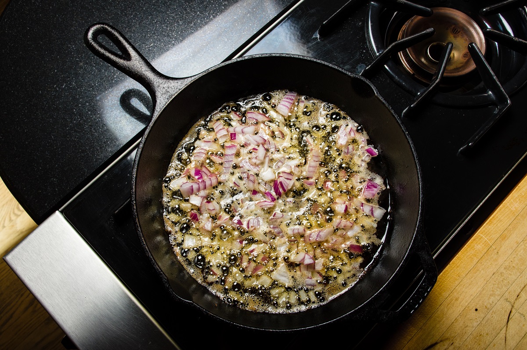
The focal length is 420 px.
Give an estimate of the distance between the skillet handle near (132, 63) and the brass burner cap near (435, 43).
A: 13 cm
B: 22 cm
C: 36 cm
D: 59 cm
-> C
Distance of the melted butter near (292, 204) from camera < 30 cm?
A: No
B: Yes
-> A
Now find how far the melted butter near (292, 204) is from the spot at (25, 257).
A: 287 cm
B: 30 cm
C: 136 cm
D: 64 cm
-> B
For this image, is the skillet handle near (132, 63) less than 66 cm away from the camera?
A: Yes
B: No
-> A
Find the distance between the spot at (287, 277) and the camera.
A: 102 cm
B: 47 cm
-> B
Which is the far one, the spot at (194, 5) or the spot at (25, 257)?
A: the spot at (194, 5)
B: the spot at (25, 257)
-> A
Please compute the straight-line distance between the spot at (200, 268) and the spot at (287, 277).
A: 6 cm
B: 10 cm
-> B
